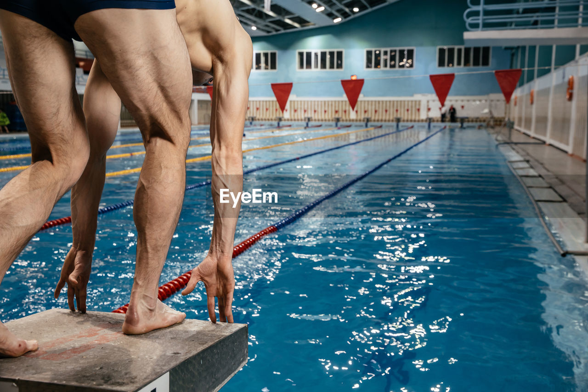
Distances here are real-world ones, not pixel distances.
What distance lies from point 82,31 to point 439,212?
14.1 feet

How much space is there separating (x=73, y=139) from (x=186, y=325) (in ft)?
2.00

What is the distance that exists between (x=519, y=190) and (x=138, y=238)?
5.83m

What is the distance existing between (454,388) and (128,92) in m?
1.47

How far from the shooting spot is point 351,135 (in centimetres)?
1859

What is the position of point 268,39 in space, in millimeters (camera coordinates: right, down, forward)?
(-1606, -10017, 30688)

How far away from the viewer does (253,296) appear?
2.61 m

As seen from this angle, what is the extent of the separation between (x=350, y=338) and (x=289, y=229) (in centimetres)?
218

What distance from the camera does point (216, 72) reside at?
58.0 inches

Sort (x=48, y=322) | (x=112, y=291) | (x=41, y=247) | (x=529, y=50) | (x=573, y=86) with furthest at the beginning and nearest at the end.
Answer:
(x=529, y=50), (x=573, y=86), (x=41, y=247), (x=112, y=291), (x=48, y=322)

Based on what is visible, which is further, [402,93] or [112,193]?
[402,93]

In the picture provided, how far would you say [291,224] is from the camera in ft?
14.6

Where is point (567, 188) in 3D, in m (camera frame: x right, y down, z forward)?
(3.37, -0.10, 5.90)

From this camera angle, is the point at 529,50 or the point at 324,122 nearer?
the point at 529,50

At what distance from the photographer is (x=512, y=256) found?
3336 mm

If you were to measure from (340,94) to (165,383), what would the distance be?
2963cm

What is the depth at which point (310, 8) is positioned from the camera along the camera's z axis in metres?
24.2

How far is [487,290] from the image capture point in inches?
106

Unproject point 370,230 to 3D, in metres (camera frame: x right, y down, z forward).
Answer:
(0.66, 0.29, 4.13)

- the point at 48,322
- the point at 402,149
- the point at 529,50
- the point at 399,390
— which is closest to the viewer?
the point at 48,322

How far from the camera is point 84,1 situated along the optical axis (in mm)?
1036

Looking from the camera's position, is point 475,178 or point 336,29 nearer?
point 475,178

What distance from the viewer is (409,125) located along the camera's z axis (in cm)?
2784
